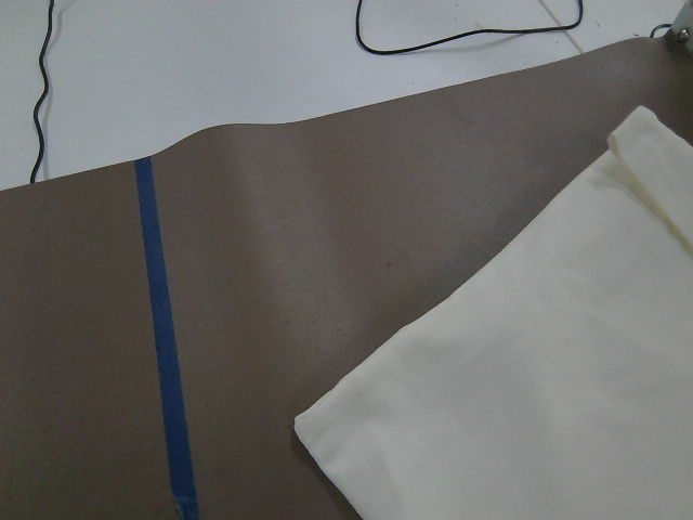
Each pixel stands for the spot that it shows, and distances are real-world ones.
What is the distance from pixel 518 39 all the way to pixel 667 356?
394 mm

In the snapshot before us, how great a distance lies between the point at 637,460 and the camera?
0.219 m

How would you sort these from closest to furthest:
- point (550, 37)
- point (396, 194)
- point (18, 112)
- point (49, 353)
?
point (49, 353)
point (396, 194)
point (18, 112)
point (550, 37)

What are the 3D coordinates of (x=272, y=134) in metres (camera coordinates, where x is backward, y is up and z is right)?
(-0.318, 0.081, -0.047)

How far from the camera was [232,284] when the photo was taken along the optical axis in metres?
0.267

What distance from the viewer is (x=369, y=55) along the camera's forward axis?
20.24 inches

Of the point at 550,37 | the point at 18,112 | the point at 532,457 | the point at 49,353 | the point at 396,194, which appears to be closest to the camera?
the point at 532,457

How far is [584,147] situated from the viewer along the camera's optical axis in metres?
0.307

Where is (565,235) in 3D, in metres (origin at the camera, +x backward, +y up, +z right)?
(-0.275, 0.015, 0.119)

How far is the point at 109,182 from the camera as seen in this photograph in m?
0.303

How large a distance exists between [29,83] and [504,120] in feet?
1.533

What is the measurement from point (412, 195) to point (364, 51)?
0.288 metres

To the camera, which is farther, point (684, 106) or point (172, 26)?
point (172, 26)

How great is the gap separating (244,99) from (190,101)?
53 mm

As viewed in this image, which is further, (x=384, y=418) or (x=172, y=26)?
(x=172, y=26)

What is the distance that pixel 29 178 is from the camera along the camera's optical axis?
1.465 feet

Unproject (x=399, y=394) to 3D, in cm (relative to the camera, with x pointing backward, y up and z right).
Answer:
(-23.6, -6.2, 2.4)

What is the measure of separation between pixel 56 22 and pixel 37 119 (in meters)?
0.154

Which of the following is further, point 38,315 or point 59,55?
point 59,55

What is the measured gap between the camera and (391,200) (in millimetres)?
291

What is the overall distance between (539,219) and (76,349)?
9.93 inches

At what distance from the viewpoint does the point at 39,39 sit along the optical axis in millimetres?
539

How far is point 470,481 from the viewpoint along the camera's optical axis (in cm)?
21.7
